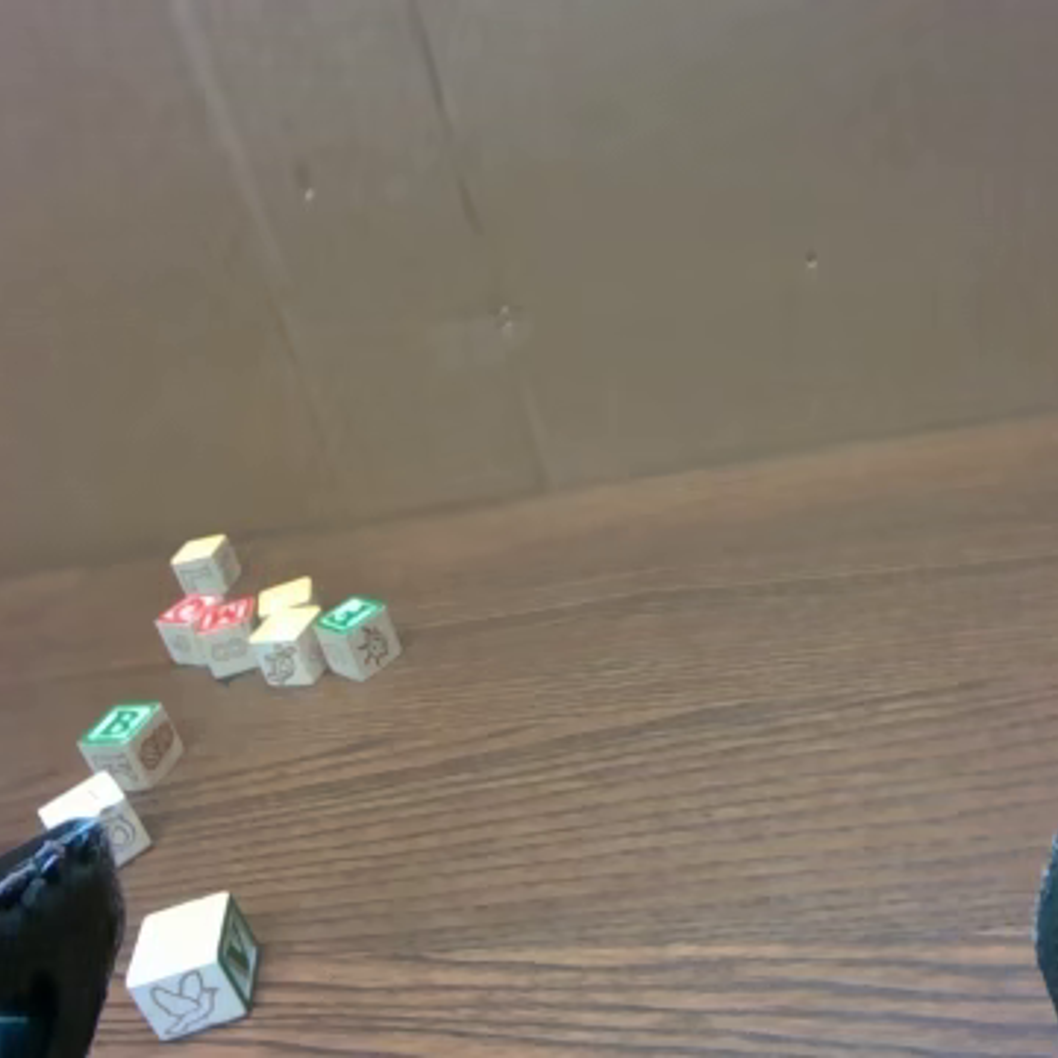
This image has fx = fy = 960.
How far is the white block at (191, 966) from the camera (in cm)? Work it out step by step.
Physical size ≈ 4.2 cm
Edge pixels: (127, 988), (255, 945)
Size in the image = √((255 - 127)² + (988 - 945)²) = 135 px
Depth = focal length · physical size / size in the image = 960 · 4.2 / 135 = 29.9 cm
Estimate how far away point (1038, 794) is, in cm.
31.9
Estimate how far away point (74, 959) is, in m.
0.087
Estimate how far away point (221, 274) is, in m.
0.620
